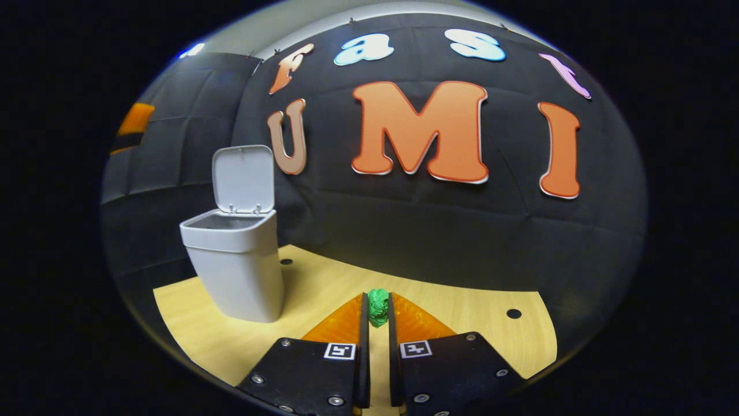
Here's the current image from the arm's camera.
Camera distance of the light wooden desktop at x=323, y=283? Answer in a sentence. It's roughly 49.0 cm from the lens.
how much further back is point x=391, y=200 compared to point x=358, y=315
Answer in a sentence. I'd say 36.7 cm.
What depth would a depth sensor at the camera report for the small green crumpled paper ball at x=378, y=306? Tell me briefly. Roughly 12.1 cm.
Point x=369, y=189 is how far from the camera? Tell me briefly. Around 48.5 cm.
What's the camera depth reading for point x=341, y=342? Answer in a sentence. I'd estimate 6.9 cm.
